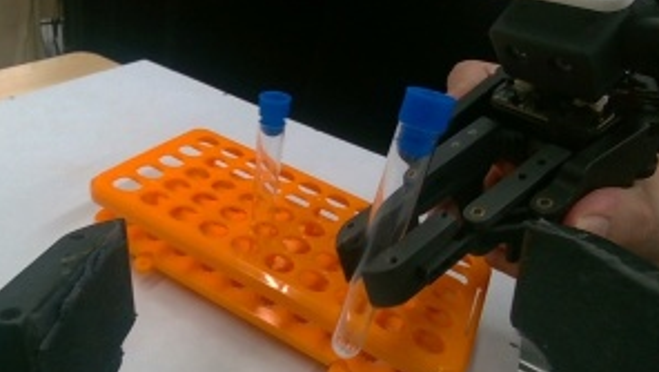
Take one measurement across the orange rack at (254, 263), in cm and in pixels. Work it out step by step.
Physical span ≈ 24.0 cm
Edges: (104, 171), (471, 354)
Apparent span = √((471 - 104)² + (354 - 171)²) = 410 px
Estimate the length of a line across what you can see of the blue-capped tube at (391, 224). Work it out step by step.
Physical span ≈ 1.4 cm
Edges: (371, 218), (407, 230)
Apparent span = √((407 - 371)² + (230 - 218)²) = 38 px
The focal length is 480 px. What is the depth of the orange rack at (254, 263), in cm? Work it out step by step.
Distance from the camera = focal length · physical span / apparent span = 480 · 24.0 / 410 = 28.1 cm
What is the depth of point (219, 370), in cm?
26.6
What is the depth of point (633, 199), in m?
0.18
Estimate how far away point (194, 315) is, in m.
0.29
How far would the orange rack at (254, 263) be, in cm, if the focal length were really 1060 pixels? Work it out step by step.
Distance from the camera = focal length · physical span / apparent span = 1060 · 24.0 / 410 = 62.0 cm
